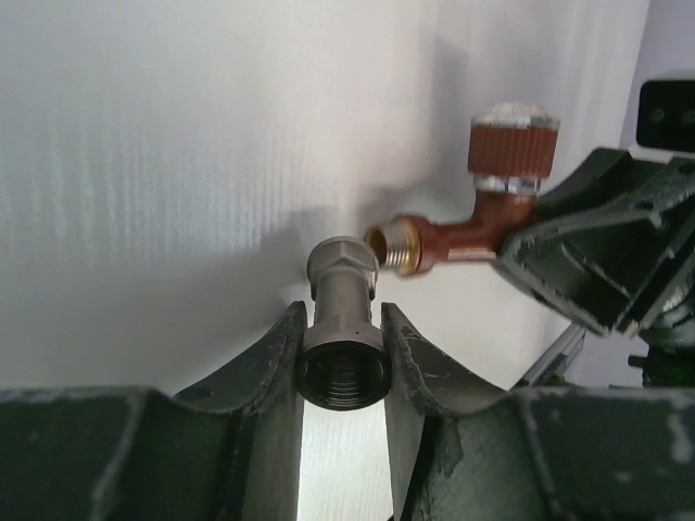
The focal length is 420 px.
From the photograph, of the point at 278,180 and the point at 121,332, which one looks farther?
the point at 278,180

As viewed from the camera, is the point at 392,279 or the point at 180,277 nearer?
the point at 180,277

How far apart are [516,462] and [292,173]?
12.1 cm

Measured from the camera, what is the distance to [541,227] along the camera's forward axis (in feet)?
0.623

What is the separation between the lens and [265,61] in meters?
0.123

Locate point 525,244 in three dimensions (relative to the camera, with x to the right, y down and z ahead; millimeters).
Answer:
(78, -7, 188)

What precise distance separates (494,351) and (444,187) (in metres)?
0.196

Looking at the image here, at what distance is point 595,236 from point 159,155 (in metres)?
0.194

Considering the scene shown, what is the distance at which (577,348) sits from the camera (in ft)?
2.482

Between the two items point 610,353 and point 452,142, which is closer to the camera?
point 452,142

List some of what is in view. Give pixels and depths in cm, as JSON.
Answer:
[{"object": "small grey-silver metal fitting", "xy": [344, 284], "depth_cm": 12.8}]

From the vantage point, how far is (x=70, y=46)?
0.280 feet

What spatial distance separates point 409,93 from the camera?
18.4cm

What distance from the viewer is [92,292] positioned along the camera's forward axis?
0.323 feet

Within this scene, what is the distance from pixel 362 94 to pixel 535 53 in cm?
20.6

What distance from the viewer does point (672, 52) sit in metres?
0.664

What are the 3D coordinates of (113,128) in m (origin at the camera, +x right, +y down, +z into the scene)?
(-0.054, -0.030, 0.095)

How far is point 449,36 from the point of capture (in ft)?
0.657
